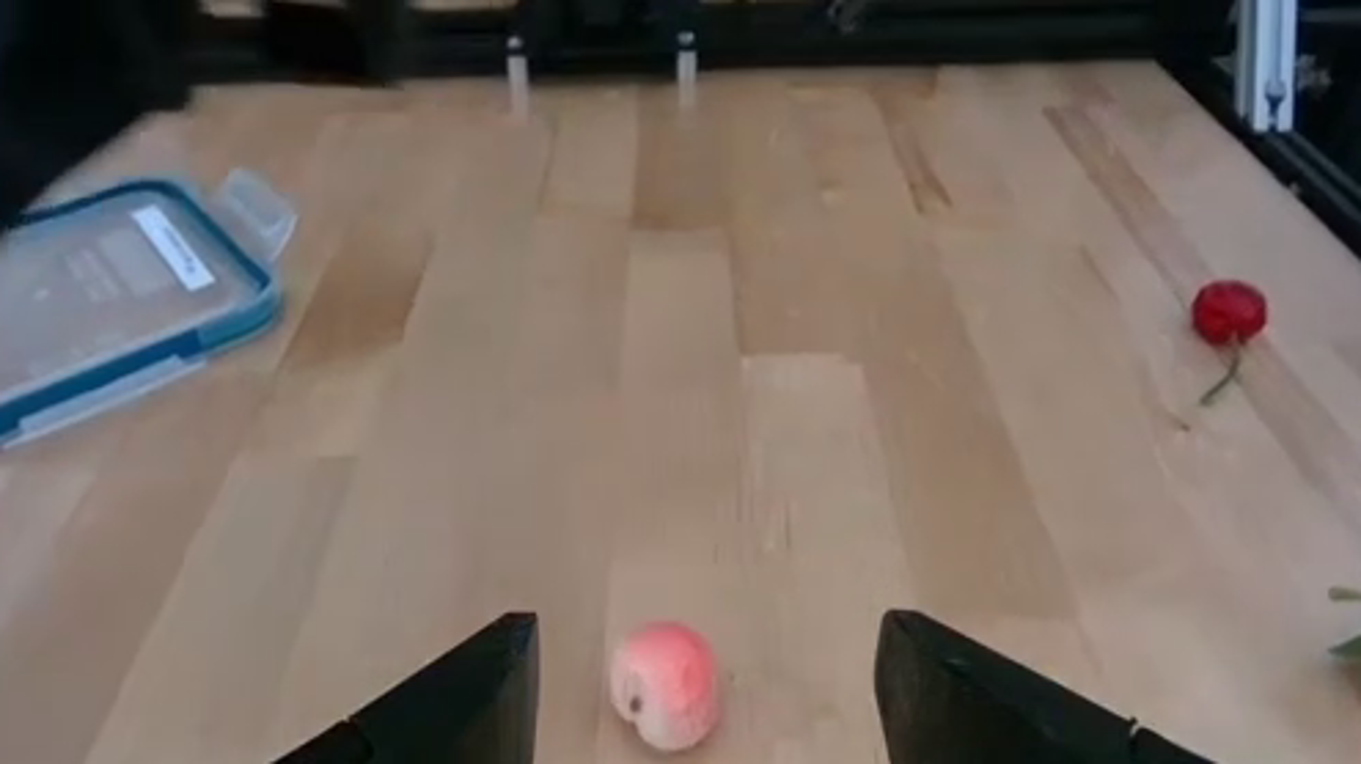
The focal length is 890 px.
Looking at the flat blue-rimmed lid at x=48, y=317 and the small pink fruit at x=669, y=682, what sits nearer the lens is the small pink fruit.
